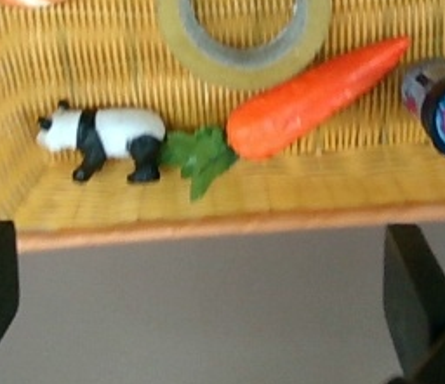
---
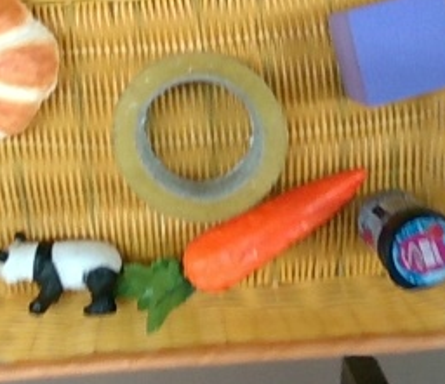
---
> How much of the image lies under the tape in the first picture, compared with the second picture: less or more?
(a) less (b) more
b
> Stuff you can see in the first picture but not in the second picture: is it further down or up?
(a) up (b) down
b
